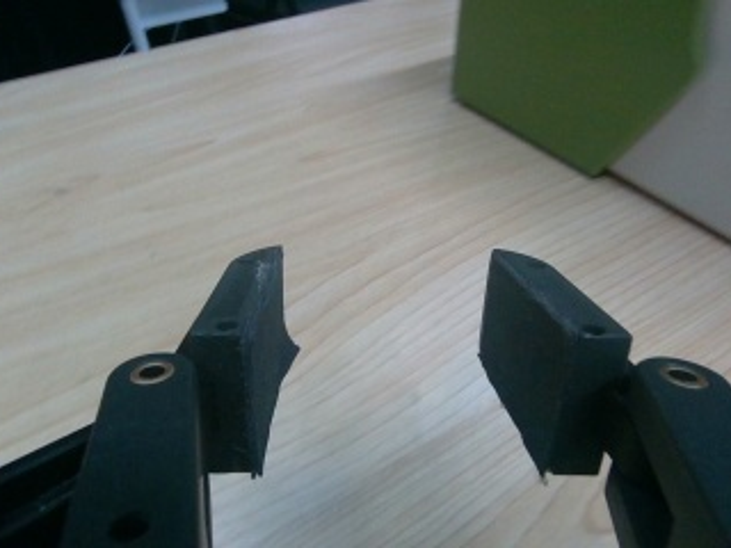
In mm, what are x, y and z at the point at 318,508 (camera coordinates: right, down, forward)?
(-14, 70, 146)

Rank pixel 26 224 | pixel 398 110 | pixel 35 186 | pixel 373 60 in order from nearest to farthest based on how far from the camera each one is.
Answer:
pixel 26 224 < pixel 35 186 < pixel 398 110 < pixel 373 60

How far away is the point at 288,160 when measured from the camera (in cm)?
28.6

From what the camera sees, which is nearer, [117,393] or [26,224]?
[117,393]

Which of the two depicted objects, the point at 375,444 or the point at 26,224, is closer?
the point at 375,444

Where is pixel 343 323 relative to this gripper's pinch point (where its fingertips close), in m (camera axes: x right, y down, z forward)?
(-0.013, 0.012, 0.084)

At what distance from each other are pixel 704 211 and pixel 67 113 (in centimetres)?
39.4

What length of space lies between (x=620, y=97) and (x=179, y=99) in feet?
0.932

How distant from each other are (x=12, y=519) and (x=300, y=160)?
24.7cm

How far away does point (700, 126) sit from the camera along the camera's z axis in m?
0.213

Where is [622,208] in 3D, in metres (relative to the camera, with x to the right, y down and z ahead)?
(0.124, -0.031, 0.245)

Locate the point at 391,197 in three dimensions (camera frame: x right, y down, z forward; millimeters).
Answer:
(13, -39, 257)

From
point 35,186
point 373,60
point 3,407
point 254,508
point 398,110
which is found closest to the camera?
point 254,508

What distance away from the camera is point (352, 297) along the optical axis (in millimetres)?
207

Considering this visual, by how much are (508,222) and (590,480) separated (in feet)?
0.406

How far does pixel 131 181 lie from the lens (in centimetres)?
27.6

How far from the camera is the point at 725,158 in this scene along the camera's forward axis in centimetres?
21.0

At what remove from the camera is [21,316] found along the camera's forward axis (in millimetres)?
203

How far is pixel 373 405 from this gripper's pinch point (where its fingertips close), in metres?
0.068

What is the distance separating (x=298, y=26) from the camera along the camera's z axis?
45.7 cm

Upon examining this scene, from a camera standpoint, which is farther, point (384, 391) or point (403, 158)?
point (403, 158)

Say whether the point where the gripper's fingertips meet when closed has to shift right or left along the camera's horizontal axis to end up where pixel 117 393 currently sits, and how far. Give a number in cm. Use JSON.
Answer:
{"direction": "left", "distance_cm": 3.7}

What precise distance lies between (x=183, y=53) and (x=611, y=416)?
44.6 centimetres

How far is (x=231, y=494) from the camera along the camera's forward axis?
14.9cm

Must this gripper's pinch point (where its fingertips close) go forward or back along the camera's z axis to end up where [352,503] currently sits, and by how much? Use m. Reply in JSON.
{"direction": "forward", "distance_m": 0.033}

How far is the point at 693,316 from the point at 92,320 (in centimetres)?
24.0

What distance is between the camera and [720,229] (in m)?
0.224
